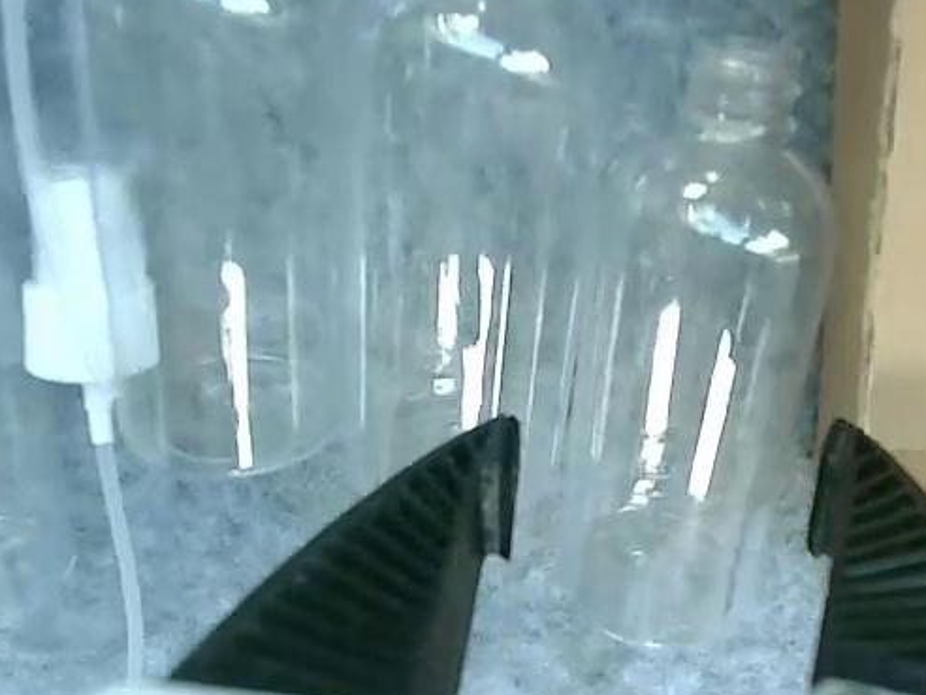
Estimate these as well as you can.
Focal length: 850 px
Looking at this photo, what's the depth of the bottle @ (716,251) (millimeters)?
169
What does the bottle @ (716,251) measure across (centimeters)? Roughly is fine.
5
